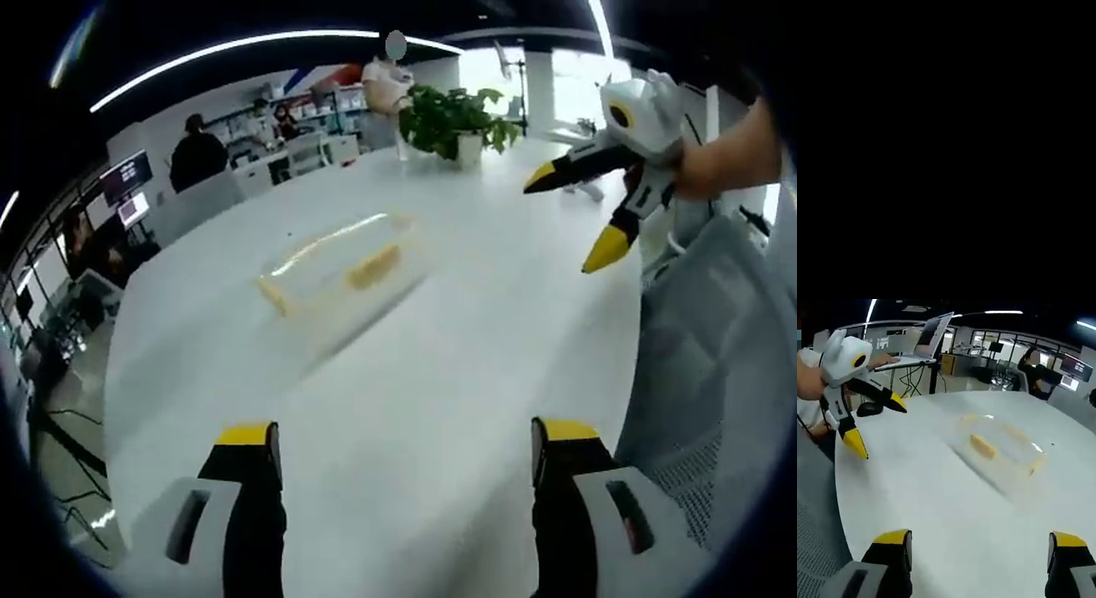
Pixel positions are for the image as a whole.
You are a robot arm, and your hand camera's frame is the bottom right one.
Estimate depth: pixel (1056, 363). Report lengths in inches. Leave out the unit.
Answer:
143.1
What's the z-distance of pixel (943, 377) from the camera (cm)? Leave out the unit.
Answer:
424.6
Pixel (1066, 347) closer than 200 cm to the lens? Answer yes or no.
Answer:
no
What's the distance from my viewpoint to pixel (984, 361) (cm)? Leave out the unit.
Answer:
454.3
